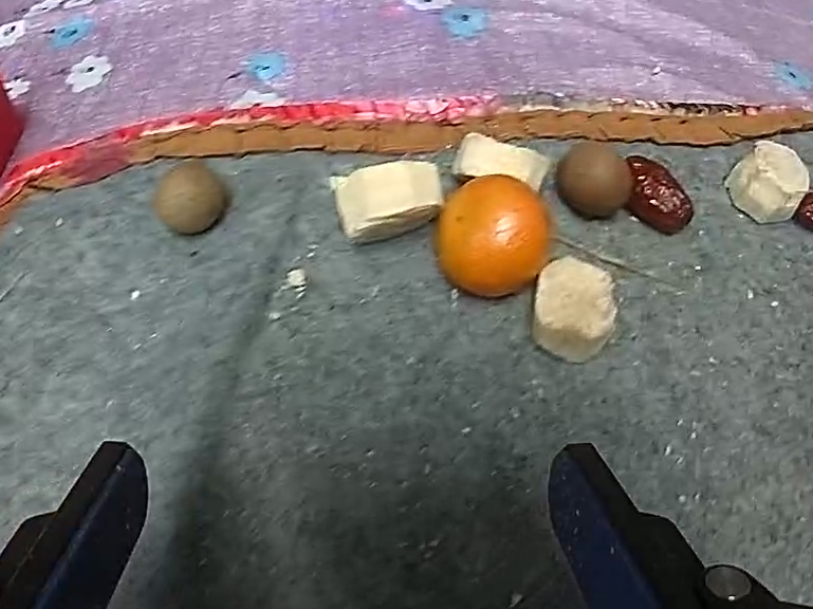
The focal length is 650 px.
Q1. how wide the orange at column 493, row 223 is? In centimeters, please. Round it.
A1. Approx. 3 cm

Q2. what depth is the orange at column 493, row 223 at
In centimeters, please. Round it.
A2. Approx. 17 cm

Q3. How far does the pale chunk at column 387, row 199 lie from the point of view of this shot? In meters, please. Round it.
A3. Approx. 0.18 m

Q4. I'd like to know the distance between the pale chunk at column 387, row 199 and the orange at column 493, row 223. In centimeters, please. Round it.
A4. Approx. 3 cm

